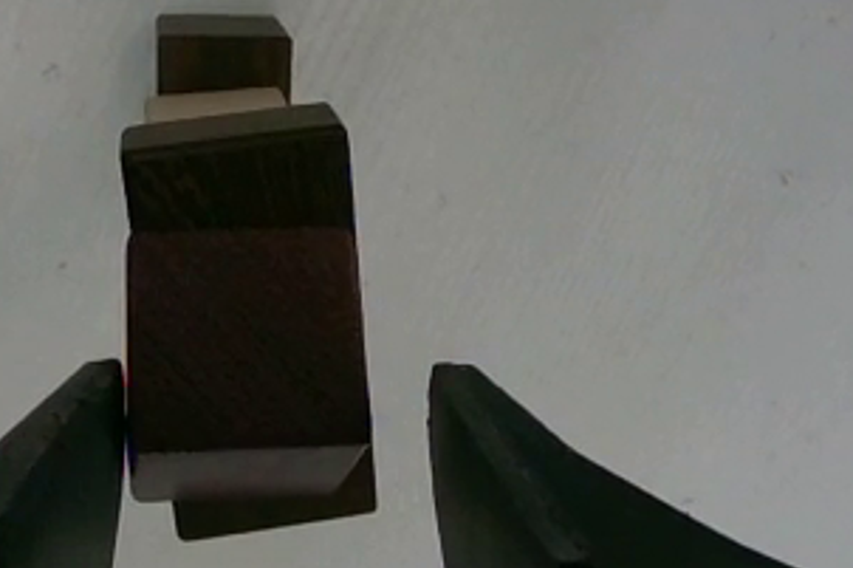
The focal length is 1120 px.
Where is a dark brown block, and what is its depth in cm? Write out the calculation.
Location: (207, 52)
Endpoints: (158, 53), (291, 59)
Span in the image = √((291 − 158)² + (59 − 53)²) = 133 px
Real span ≈ 2.9 cm
Depth = focal length × real span ÷ span in the image = 1120 × 2.9 ÷ 133 = 24.4 cm
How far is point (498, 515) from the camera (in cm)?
9.8
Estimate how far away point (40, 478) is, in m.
0.100
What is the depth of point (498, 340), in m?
0.308
